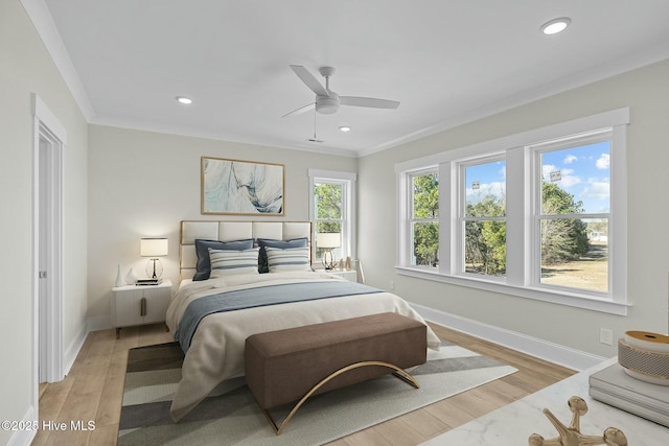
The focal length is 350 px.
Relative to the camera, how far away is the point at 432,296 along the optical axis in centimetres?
459

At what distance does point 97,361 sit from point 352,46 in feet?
11.5

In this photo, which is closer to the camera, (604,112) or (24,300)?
(24,300)

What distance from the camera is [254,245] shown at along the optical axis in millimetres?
4754

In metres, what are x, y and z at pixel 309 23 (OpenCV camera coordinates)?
(-0.16, -1.29, 2.28)

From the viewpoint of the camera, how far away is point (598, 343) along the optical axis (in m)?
2.94

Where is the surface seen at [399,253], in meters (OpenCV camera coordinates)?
(0.96, 0.44, 5.17)

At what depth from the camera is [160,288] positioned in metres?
4.09

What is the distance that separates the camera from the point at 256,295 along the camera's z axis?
3.17 metres

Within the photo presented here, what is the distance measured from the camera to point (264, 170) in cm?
521

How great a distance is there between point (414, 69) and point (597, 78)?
152 centimetres

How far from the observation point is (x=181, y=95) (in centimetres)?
352

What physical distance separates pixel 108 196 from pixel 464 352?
4368 millimetres

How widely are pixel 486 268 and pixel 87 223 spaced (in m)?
4.66

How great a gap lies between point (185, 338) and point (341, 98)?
91.3 inches

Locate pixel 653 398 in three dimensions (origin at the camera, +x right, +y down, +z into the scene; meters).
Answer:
(0.72, 0.40, 0.80)

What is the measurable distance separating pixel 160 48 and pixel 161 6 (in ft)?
1.77

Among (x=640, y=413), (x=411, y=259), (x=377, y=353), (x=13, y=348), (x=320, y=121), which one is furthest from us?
(x=411, y=259)

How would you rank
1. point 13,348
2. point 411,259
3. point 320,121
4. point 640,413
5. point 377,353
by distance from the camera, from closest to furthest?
point 640,413 → point 13,348 → point 377,353 → point 320,121 → point 411,259

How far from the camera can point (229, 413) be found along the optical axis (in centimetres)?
238

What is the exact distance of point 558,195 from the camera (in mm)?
3350

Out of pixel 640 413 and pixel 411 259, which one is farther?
pixel 411 259
